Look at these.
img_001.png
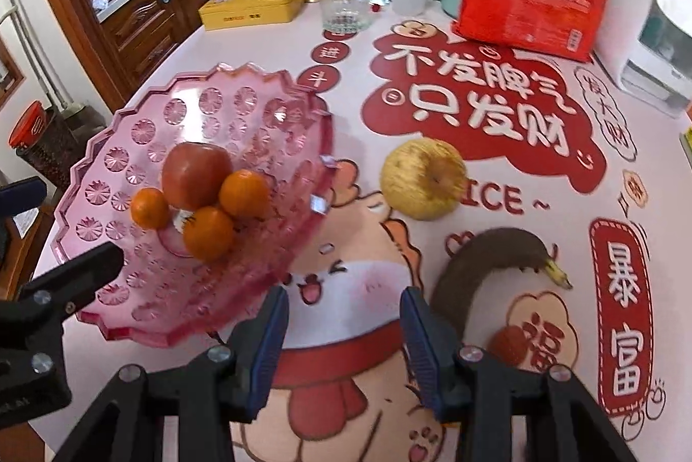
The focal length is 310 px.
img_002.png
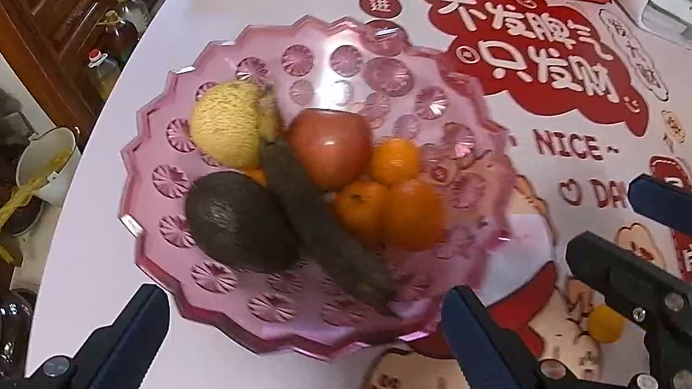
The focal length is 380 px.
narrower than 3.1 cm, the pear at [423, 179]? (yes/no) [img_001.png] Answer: No
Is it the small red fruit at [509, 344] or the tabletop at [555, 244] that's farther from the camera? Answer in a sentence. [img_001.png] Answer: The tabletop is more distant.
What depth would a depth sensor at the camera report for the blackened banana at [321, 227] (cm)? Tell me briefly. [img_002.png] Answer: Estimated at 23.9 cm.
